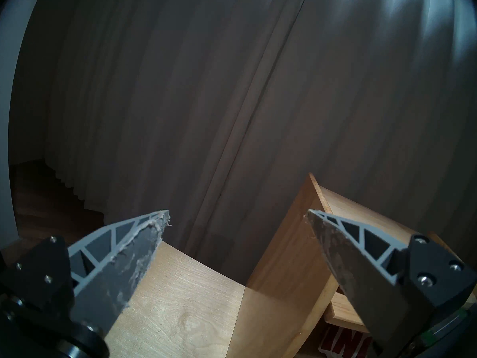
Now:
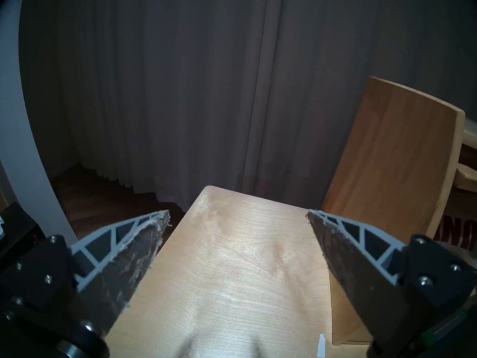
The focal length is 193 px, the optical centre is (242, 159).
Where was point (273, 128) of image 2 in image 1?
[233, 184]
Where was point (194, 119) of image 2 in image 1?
[162, 154]
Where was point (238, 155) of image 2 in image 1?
[194, 201]
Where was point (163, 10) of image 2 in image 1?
[164, 49]
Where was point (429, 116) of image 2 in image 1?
hidden
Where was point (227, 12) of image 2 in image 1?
[219, 70]
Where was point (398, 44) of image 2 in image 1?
[365, 136]
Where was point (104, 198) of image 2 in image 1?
[53, 202]
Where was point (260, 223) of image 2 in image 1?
[178, 284]
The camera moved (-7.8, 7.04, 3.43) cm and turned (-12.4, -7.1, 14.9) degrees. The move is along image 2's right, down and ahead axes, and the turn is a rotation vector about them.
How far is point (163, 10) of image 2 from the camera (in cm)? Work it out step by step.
Same point in image 1: (164, 49)
Lens distortion: too large to triangulate
Depth by eye ≈ 89.9 cm
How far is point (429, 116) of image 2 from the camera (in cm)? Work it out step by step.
Same point in image 1: hidden, so can't triangulate
Depth by eye ≈ 19.0 cm
